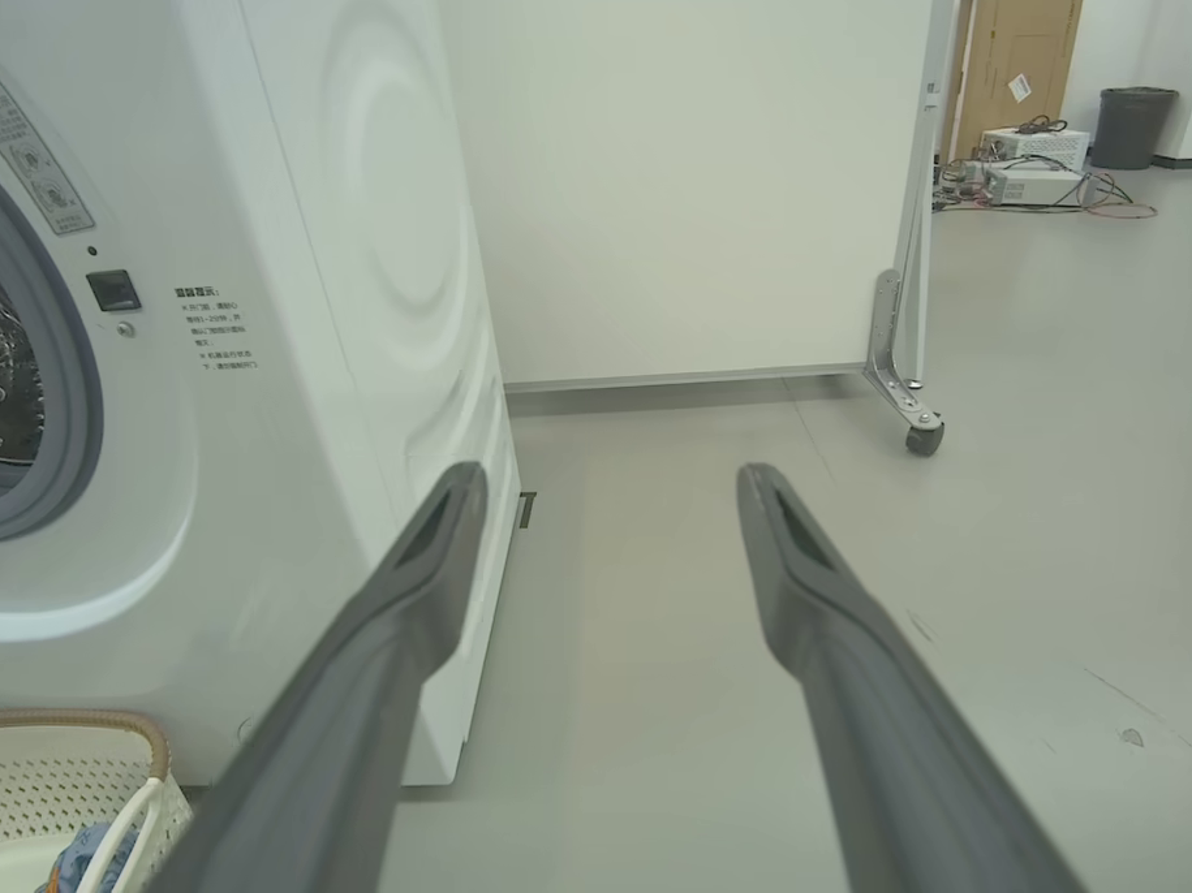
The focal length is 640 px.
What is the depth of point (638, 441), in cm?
111.8
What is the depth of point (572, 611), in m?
0.78
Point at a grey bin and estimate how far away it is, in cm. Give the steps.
Location: (1128, 126)
Endpoints: (1097, 121), (1161, 133)
Span in pixels = sqrt((1161 - 1097)^2 + (133 - 121)^2) = 65 px
Actual span ≈ 26.0 cm
Depth = focal length * actual span / span in pixels = 640 * 26.0 / 65 = 256.0 cm
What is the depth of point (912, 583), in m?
0.76
